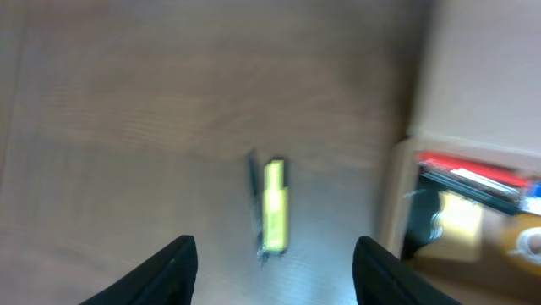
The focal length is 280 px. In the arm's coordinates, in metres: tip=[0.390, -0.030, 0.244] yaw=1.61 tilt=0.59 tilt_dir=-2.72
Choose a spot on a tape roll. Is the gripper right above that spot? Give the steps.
Tape roll: at (521, 235)
Where the gripper would land: (321, 196)
Gap right in the image: about 0.199 m
Gap up in the image: about -0.033 m
Image right, in the arm's axes = (cos(yaw), sin(yaw)) = (cos(1.61), sin(1.61)) = (-0.039, 0.999)
Image up, in the arm's axes = (-sin(yaw), cos(yaw)) = (-0.999, -0.039)
Move = gap right * image right + gap up * image up = 0.199 * (-0.039, 0.999) + (-0.033) * (-0.999, -0.039) = (0.025, 0.200) m
Target = tip + move = (0.390, -0.030) + (0.025, 0.200) = (0.415, 0.170) m
Length of the move = sqrt(0.025^2 + 0.200^2) = 0.202 m
Lined up (within 0.02 m)? 0.202 >= 0.02, so no
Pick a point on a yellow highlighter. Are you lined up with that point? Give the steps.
Yellow highlighter: at (275, 211)
Where the gripper would land: (321, 196)
Gap right in the image: about -0.057 m
Gap up in the image: about -0.018 m
Image right, in the arm's axes = (cos(yaw), sin(yaw)) = (cos(1.61), sin(1.61)) = (-0.039, 0.999)
Image up, in the arm's axes = (-sin(yaw), cos(yaw)) = (-0.999, -0.039)
Move = gap right * image right + gap up * image up = -0.057 * (-0.039, 0.999) + (-0.018) * (-0.999, -0.039) = (0.020, -0.056) m
Target = tip + move = (0.390, -0.030) + (0.020, -0.056) = (0.410, -0.086) m
Length of the move = sqrt(0.020^2 + (-0.056)^2) = 0.059 m
Lined up (within 0.02 m)? 0.059 >= 0.02, so no
